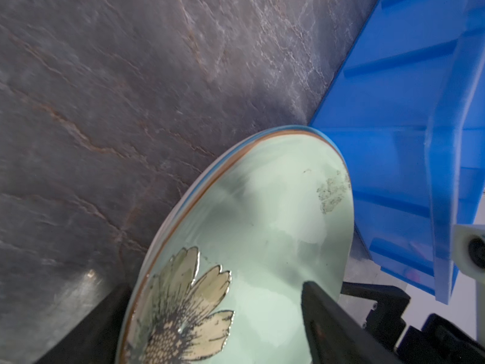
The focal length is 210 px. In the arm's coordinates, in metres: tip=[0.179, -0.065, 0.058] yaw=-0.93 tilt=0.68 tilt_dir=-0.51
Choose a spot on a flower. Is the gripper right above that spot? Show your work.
Flower: at (199, 309)
Where the gripper would land: (191, 275)
Offset right in the picture ≈ 0.006 m
Offset up in the picture ≈ -0.025 m
Picture right, in the arm's axes = (cos(yaw), sin(yaw)) = (cos(-0.93), sin(-0.93)) = (0.598, -0.802)
Picture up, in the arm's axes = (-sin(yaw), cos(yaw)) = (0.802, 0.598)
Move = offset right * picture right + offset up * picture up = 0.006 * (0.598, -0.802) + (-0.025) * (0.802, 0.598) = (-0.016, -0.020) m
New position = tip + move = (0.179, -0.065) + (-0.016, -0.020) = (0.163, -0.085) m
Distance to move = sqrt((-0.016)^2 + (-0.020)^2) = 0.026 m
Lined up (within 0.02 m)? 0.026 >= 0.02, so no
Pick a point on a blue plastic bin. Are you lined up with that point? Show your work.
Blue plastic bin: at (409, 132)
Where the gripper would land: (191, 275)
Offset right in the picture ≈ 0.130 m
Offset up in the picture ≈ 0.069 m
Picture right, in the arm's axes = (cos(yaw), sin(yaw)) = (cos(-0.93), sin(-0.93)) = (0.598, -0.802)
Picture up, in the arm's axes = (-sin(yaw), cos(yaw)) = (0.802, 0.598)
Move = offset right * picture right + offset up * picture up = 0.130 * (0.598, -0.802) + 0.069 * (0.802, 0.598) = (0.133, -0.063) m
New position = tip + move = (0.179, -0.065) + (0.133, -0.063) = (0.312, -0.128) m
Distance to move = sqrt(0.133^2 + (-0.063)^2) = 0.147 m
Lined up (within 0.02 m)? 0.147 >= 0.02, so no
